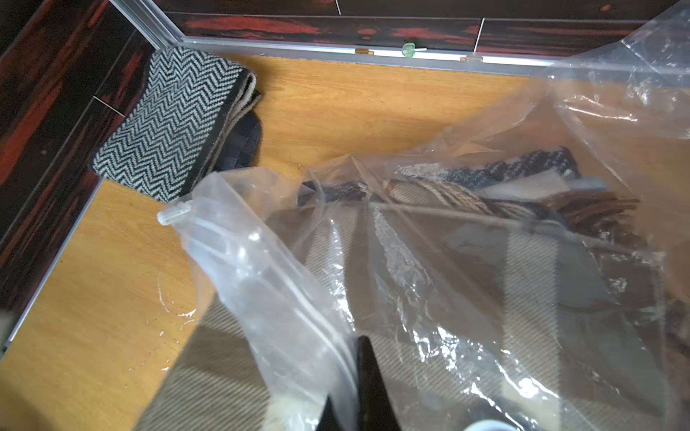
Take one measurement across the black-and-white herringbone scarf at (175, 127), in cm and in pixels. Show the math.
Real size ≈ 22.9 cm
Edge pixels: (139, 192), (217, 56)
Apparent size = √((217 - 139)² + (192 - 56)²) = 157 px
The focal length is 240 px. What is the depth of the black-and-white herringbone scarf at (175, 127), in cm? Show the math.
Distance from the camera = focal length · real size / apparent size = 240 · 22.9 / 157 = 35.0 cm
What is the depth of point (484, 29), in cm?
35.4
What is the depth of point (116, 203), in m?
0.446
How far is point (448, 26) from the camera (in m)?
0.365
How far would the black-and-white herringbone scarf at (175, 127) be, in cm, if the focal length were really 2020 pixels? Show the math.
Distance from the camera = focal length · real size / apparent size = 2020 · 22.9 / 157 = 294.6 cm
